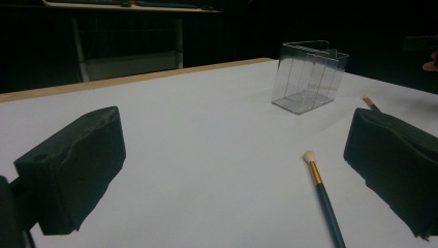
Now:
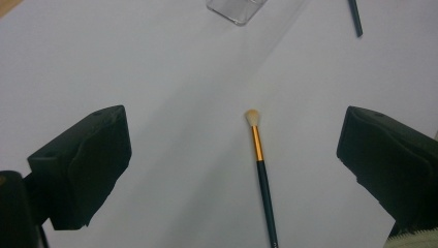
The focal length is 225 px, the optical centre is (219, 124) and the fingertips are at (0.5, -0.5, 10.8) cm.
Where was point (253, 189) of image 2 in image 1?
[313, 206]
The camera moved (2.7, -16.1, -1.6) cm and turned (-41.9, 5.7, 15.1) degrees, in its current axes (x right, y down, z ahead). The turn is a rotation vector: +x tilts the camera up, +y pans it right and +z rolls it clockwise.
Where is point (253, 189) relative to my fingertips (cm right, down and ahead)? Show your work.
Same point in image 1: (313, 206)
Lens distortion: small
Without the rotation = (313, 206) rotated by (41.9, -5.7, -15.1) degrees = (286, 10)
Shift in y = 10 - 189 = -179 px
Pixels from centre = 10 - 124 = -114 px
Depth = (focal length · move down - pixels from centre · move ahead) / shift = (225 · (-16.1) - (-114) · (-1.6)) / (-179) = (-3622.5 - 182.4) / (-179) = -3804.9 / (-179) = 21.3 cm
Right of the camera = (x - centre x) · depth / focal length = (253 - 219) · 21.3 / 225 = 3.2 cm
Down from the camera = (y - centre y) · depth / focal length = (189 - 124) · 21.3 / 225 = 6.2 cm
From the fingertips = (right, down, depth) - fingertips = (3.2, 6.2, 21.3) - (0.5, -0.5, 10.8) = (2.7, 6.7, 10.5) cm
If I closed now, would that point be between the fingertips? no
